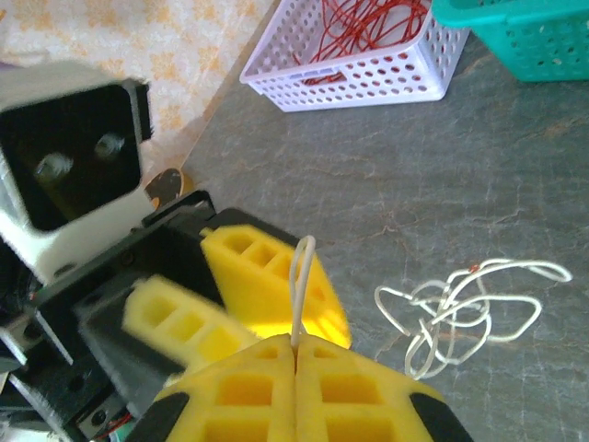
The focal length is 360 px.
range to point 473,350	243 millimetres
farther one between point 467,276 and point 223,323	point 467,276
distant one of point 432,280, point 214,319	point 432,280
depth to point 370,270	319 millimetres
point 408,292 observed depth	289 millimetres
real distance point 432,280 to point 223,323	217 millimetres
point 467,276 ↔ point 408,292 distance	46 millimetres
